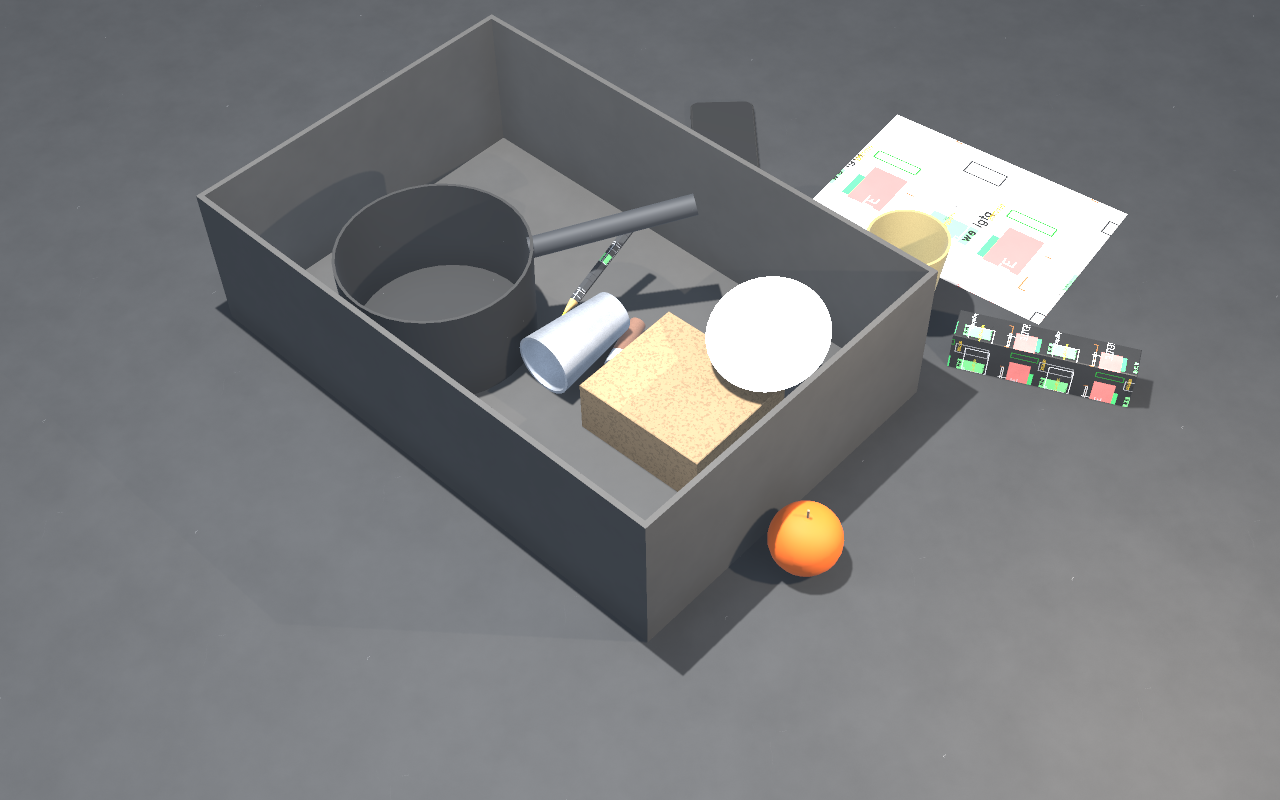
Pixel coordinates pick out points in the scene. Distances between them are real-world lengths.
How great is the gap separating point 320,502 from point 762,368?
443 millimetres

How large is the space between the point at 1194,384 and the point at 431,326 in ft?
2.511

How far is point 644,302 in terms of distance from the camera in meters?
1.689

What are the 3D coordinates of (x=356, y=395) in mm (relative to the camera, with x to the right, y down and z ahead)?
(-279, -4, 1567)

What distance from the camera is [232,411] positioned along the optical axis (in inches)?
63.02

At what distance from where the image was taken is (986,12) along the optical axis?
6.635 feet

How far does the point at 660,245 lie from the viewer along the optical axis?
174.6 cm

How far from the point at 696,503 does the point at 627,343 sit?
32.9cm

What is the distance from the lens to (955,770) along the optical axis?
132.9cm

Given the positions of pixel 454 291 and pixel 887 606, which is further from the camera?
pixel 454 291

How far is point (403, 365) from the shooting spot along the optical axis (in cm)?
144.2

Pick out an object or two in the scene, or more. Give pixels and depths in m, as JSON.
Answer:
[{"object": "bowl", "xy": [768, 334], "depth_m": 1.547}, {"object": "cup", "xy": [574, 341], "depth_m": 1.572}]

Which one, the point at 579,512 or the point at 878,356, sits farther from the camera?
the point at 878,356

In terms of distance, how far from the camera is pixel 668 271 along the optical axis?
67.68 inches

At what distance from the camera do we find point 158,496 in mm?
1531

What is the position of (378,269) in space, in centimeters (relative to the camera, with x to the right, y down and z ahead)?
(-27.7, -13.8, 168.4)

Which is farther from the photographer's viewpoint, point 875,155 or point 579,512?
point 875,155

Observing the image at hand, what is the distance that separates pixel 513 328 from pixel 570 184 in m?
0.295
